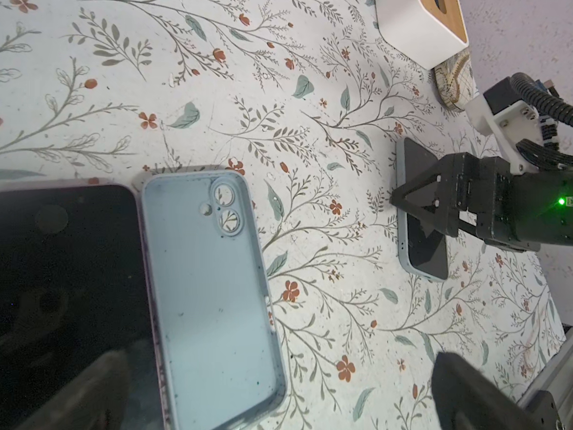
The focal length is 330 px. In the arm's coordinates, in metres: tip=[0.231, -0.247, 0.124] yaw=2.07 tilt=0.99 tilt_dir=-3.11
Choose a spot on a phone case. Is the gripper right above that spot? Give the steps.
Phone case: at (222, 355)
Where the gripper would land: (158, 351)
Offset right in the image: about 0.041 m
Offset up in the image: about -0.005 m
Image right, in the arm's axes = (cos(yaw), sin(yaw)) = (cos(2.07), sin(2.07)) = (-0.479, 0.878)
Image up, in the arm's axes = (-sin(yaw), cos(yaw)) = (-0.878, -0.479)
Move = offset right * image right + offset up * image up = 0.041 * (-0.479, 0.878) + (-0.005) * (-0.878, -0.479) = (-0.015, 0.038) m
Target = tip + move = (0.231, -0.247) + (-0.015, 0.038) = (0.216, -0.209) m
Distance to move = sqrt((-0.015)^2 + 0.038^2) = 0.041 m
Lined up (within 0.02 m)? 0.041 >= 0.02, so no
